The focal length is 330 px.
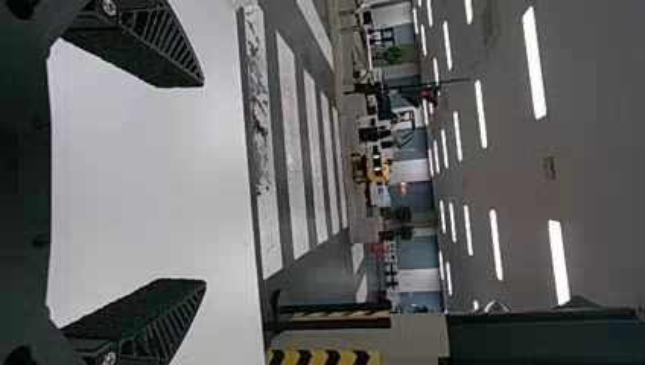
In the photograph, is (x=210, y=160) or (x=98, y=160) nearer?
(x=98, y=160)

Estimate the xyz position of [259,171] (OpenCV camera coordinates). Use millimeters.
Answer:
(-519, -76, 2514)

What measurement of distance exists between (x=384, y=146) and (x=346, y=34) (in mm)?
3483

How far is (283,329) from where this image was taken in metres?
2.213

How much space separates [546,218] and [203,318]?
4356 mm

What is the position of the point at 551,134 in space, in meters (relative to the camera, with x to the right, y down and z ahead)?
(2.419, -0.503, 3.543)

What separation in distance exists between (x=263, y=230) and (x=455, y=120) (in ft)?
22.629

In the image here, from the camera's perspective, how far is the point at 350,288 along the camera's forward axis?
238.35 inches

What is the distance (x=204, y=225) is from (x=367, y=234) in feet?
20.905

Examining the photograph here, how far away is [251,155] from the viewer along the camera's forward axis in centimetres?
241.3

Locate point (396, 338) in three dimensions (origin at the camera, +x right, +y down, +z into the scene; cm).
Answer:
(48.5, 111.5, 232.7)

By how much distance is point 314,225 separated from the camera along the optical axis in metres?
3.935

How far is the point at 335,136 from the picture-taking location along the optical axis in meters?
5.889

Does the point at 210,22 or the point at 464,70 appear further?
the point at 464,70

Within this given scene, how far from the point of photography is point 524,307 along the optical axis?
15.786ft

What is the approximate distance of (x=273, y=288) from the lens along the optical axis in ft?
8.438

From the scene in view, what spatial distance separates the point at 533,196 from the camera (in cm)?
415.8

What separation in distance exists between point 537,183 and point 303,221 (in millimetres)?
2876

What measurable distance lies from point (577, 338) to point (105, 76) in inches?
65.87

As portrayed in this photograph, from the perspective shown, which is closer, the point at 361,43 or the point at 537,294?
the point at 537,294

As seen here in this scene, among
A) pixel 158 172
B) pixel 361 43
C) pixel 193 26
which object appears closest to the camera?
pixel 158 172

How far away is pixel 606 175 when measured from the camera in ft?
8.854

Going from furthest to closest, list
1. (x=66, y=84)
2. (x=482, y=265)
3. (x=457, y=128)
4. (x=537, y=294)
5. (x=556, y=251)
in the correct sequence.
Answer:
1. (x=457, y=128)
2. (x=482, y=265)
3. (x=537, y=294)
4. (x=556, y=251)
5. (x=66, y=84)
